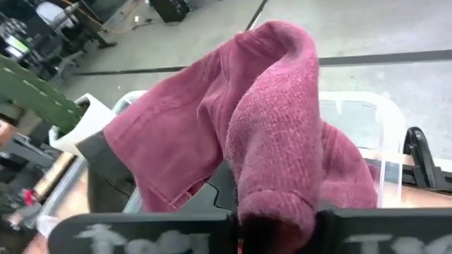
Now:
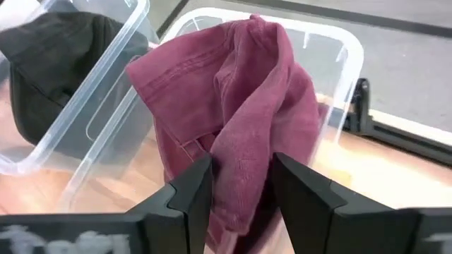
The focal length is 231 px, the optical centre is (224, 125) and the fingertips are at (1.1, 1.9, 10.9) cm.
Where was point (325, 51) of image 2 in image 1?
[362, 115]
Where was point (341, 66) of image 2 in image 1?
[382, 128]
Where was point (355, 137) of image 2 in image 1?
[427, 192]
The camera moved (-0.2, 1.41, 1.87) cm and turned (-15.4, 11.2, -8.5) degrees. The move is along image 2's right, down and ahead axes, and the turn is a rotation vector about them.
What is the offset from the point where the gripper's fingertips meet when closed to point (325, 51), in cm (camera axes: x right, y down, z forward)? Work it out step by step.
Same point in image 1: (362, 115)
Lens distortion: small
Without the rotation = (362, 115) rotated by (15.4, -11.2, 8.5) degrees = (315, 71)
Parallax in y = 71 - 51 = 20 px
Pixels from centre = 71 - 125 = -54 px
Depth = (focal length * move down - pixels from centre * move ahead) / parallax = (231 * 1.41 - (-54) * 1.87) / 20 = (325.71 - (-100.98)) / 20 = 426.69 / 20 = 21.3 cm
Right of the camera ~ 9.5 cm
Down from the camera ~ -7.0 cm
Offset = (right, down, depth) - fingertips = (9.5, -7.0, 21.3) - (1.1, 1.9, 10.9) = (8.4, -8.9, 10.4) cm
Between the fingers? no
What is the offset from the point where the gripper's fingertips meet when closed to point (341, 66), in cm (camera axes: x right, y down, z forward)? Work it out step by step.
Same point in image 1: (382, 128)
Lens distortion: small
Without the rotation = (382, 128) rotated by (15.4, -11.2, 8.5) degrees = (328, 86)
Parallax in y = 86 - 66 = 20 px
Pixels from centre = 86 - 125 = -39 px
Depth = (focal length * move down - pixels from centre * move ahead) / parallax = (231 * 1.41 - (-39) * 1.87) / 20 = (325.71 - (-72.93)) / 20 = 398.64 / 20 = 19.9 cm
Right of the camera ~ 10.2 cm
Down from the camera ~ -5.2 cm
Offset = (right, down, depth) - fingertips = (10.2, -5.2, 19.9) - (1.1, 1.9, 10.9) = (9.1, -7.1, 9.0) cm
Between the fingers? no
